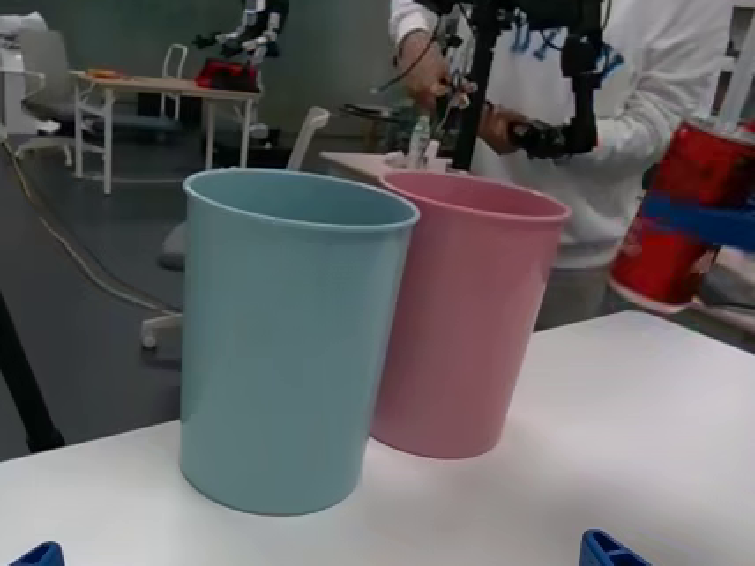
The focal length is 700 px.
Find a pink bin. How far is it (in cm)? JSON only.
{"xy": [477, 274], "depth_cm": 49.2}
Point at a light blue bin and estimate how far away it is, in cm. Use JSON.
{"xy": [288, 312], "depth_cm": 39.2}
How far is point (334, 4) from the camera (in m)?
5.484
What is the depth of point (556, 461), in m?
0.593
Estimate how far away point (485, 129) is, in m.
1.047
